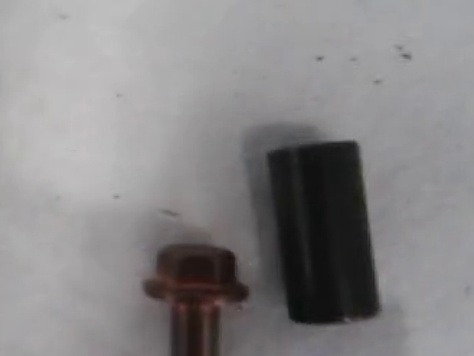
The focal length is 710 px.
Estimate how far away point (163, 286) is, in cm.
13.5
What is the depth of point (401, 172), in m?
0.153
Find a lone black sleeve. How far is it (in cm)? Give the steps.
Pixel: (324, 231)
Endpoints: (311, 142), (335, 321)
Span in pixels = sqrt((335 - 311)**2 + (321 - 142)**2) = 181 px
Real span ~ 3.3 cm
Distance from the camera = focal length * real span / span in pixels = 710 * 3.3 / 181 = 12.9 cm
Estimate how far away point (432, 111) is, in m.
0.153
